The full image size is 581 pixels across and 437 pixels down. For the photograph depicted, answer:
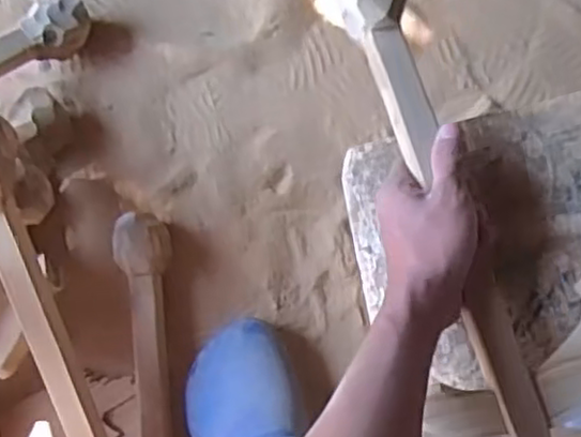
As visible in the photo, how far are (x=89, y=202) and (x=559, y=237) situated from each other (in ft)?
1.486

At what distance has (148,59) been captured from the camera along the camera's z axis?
77.8 centimetres

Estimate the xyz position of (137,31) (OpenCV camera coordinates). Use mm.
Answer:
(-154, -185, 789)

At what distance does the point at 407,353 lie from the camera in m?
0.428

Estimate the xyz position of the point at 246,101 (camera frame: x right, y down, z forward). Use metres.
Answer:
(-0.043, -0.115, 0.773)

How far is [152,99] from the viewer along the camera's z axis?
0.773 metres

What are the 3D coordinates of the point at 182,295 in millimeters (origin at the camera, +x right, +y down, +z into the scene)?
(-106, 77, 722)

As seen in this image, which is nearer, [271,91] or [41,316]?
[41,316]

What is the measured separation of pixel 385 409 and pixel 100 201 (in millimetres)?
446

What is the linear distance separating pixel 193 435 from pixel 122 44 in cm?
40.0

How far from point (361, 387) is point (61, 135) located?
0.476 metres

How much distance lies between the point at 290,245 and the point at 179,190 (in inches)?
4.99

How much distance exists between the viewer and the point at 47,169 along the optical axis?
2.487ft

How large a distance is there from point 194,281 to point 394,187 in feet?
0.930

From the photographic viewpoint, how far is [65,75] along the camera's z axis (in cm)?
78.0

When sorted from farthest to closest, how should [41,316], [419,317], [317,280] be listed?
[317,280], [41,316], [419,317]

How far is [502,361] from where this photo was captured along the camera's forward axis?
493 millimetres

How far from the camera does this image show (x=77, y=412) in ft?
1.960

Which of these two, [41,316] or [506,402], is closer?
[506,402]

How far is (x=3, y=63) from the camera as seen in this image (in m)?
0.724

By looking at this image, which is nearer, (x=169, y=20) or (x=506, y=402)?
(x=506, y=402)

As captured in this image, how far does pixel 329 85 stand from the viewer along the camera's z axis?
0.767 m

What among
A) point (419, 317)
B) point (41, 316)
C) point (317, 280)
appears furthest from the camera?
point (317, 280)
